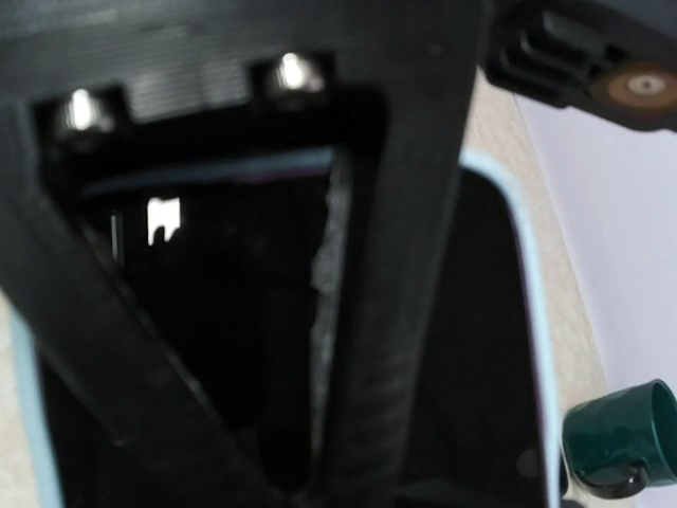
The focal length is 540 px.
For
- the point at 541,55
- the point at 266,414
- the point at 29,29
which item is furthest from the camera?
the point at 541,55

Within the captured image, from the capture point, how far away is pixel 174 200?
0.064 meters

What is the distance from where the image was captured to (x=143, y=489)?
63 mm

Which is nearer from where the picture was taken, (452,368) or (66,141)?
(66,141)

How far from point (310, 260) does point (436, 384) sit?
0.083 ft

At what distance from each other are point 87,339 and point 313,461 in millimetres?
31

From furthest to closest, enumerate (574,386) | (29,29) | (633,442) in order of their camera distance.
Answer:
(574,386), (633,442), (29,29)

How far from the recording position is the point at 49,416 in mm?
59

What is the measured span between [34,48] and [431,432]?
0.067 meters

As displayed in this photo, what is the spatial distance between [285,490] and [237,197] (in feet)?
0.117

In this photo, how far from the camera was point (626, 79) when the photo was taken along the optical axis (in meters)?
0.095

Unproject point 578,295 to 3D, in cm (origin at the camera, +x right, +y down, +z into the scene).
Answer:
(27.2, 4.6, 56.9)

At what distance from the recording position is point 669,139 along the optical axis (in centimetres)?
54.6

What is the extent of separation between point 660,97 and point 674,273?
52.2cm

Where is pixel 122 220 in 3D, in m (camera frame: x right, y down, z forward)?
(-0.026, -0.004, 0.063)

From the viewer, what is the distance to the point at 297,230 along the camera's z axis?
0.068 m

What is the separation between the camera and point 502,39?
0.095 m

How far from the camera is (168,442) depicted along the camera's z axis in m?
0.054

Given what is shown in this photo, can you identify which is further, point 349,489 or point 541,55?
point 541,55

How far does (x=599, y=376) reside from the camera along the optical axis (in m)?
0.530

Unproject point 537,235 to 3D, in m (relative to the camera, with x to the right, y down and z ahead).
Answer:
(0.220, -0.020, 0.559)

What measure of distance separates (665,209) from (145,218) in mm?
616

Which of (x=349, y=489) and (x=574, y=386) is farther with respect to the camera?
(x=574, y=386)
